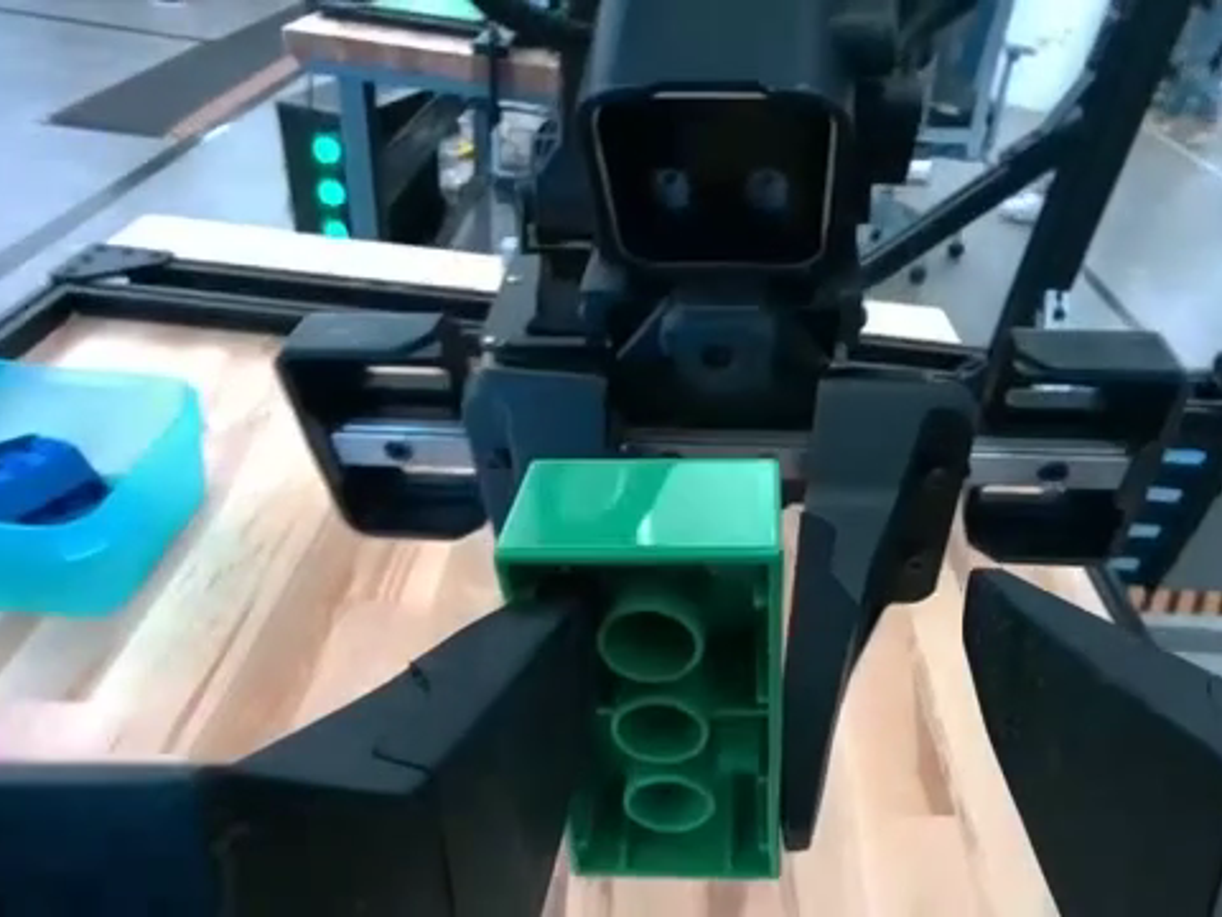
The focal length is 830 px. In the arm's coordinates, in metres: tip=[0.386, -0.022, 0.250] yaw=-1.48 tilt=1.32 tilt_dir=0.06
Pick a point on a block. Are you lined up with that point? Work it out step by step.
Block: at (658, 526)
Going straight down, the gripper lands at: (763, 756)
Error right in the image ≈ -0.020 m
Error up in the image ≈ -0.004 m
Image right, in the arm's axes = (cos(yaw), sin(yaw)) = (cos(-1.48), sin(-1.48)) = (0.091, -0.996)
Image up, in the arm's axes = (-sin(yaw), cos(yaw)) = (0.996, 0.091)
Move = error right × image right + error up × image up = -0.020 × (0.091, -0.996) + (-0.004) × (0.996, 0.091) = (-0.006, 0.020) m
Goal = tip + move = (0.386, -0.022) + (-0.006, 0.020) = (0.380, -0.002) m
Distance to move = √((-0.006)² + 0.020²) = 0.021 m
Lined up (within 0.02 m)? 0.021 ≥ 0.02, so no
